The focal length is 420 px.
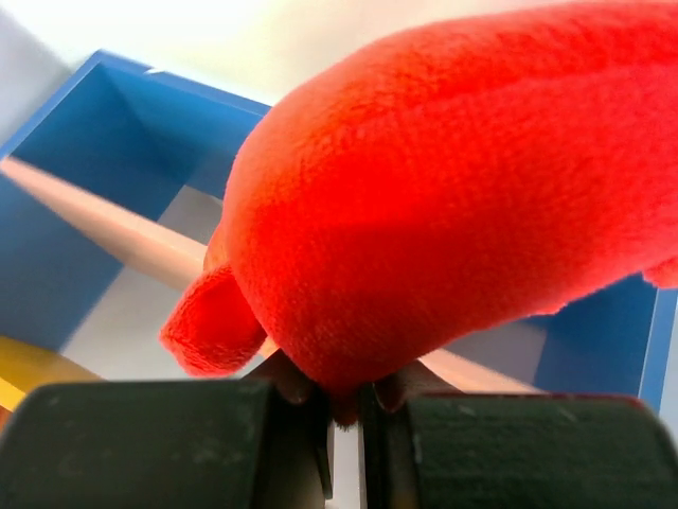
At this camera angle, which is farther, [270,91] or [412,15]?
[270,91]

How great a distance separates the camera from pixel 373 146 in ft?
0.200

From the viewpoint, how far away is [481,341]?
1.508ft

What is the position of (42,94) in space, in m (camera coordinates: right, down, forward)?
(-0.340, -0.180, 0.461)

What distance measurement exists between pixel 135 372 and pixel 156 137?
273 mm

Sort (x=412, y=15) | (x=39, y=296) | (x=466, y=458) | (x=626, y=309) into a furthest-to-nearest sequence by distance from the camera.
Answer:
(x=39, y=296)
(x=626, y=309)
(x=412, y=15)
(x=466, y=458)

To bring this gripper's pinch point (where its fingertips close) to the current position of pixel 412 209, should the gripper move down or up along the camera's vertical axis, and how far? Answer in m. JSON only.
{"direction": "up", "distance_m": 0.026}

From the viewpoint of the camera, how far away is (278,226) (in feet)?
0.224

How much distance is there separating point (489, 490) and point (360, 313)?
0.142 feet

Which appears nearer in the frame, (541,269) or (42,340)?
(541,269)

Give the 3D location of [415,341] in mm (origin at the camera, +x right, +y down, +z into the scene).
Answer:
(13, 15, 74)

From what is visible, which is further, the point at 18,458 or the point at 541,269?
the point at 541,269

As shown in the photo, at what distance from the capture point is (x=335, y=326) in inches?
2.88

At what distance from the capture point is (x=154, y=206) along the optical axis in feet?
1.717

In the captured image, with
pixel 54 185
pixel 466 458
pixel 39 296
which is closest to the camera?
pixel 466 458

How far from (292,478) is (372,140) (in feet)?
0.150

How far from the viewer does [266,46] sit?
28.7 cm

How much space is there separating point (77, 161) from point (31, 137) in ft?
0.167

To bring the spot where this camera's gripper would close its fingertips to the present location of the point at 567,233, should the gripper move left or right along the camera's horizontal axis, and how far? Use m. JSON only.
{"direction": "right", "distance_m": 0.033}

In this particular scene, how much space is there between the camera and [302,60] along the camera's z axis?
0.285 metres

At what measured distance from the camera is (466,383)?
24.8 cm

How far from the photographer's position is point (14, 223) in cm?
36.5

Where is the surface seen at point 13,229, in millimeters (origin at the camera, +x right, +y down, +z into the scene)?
(-296, -23, 366)

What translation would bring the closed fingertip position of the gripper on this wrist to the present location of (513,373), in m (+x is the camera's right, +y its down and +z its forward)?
(0.175, 0.105, 0.281)

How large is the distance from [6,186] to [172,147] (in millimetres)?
170

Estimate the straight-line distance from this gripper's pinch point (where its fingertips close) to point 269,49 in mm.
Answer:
222

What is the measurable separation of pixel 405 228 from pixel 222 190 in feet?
1.605
